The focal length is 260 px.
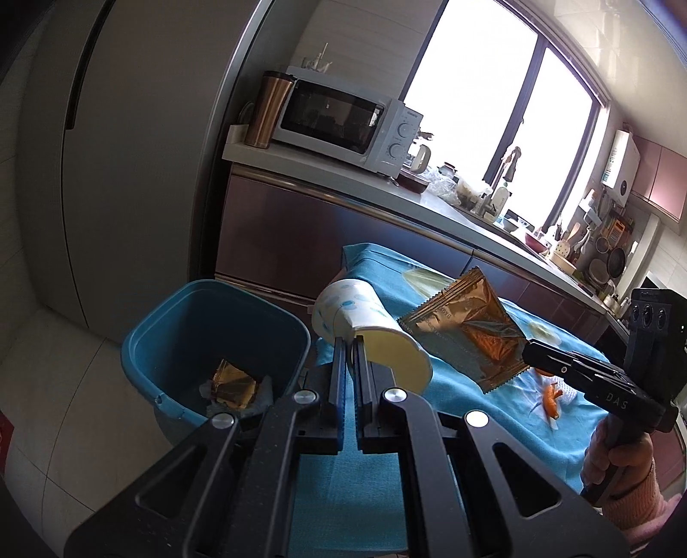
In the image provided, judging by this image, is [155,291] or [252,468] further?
[155,291]

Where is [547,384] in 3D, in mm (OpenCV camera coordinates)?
(342, 182, 326)

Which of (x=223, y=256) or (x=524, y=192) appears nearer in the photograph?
(x=223, y=256)

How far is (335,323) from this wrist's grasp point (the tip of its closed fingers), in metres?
0.02

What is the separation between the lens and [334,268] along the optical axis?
731mm

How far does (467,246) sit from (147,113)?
0.91 meters

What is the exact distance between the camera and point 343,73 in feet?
2.86

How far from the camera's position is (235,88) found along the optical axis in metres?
0.45

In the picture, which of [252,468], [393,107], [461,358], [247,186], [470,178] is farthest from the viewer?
[470,178]

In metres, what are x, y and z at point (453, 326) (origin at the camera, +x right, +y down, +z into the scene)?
(0.082, 0.037, 0.189)

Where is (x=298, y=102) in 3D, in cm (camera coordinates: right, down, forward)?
(-14.2, -51.8, 65.0)

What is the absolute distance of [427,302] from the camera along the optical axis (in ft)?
0.65

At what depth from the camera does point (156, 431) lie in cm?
58.7

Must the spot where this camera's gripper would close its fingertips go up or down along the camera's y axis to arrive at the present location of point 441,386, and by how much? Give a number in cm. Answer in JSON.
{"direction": "down", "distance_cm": 7.8}

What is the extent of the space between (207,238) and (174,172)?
23.6 centimetres

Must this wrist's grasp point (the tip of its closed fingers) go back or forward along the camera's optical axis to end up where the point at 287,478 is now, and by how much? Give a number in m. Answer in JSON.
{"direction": "back", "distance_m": 0.082}

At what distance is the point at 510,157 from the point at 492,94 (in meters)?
0.51

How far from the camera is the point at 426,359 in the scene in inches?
5.49

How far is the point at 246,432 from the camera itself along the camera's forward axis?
0.231 ft

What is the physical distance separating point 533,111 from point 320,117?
54.62 inches

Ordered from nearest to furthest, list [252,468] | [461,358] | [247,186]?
[252,468], [461,358], [247,186]

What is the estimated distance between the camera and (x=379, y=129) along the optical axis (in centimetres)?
67.4

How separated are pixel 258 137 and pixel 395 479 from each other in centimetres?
68.9

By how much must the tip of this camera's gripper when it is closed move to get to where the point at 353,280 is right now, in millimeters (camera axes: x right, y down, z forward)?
(5, -33, 53)

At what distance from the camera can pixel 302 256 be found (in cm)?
70.4

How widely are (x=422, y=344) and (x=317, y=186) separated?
0.51 metres
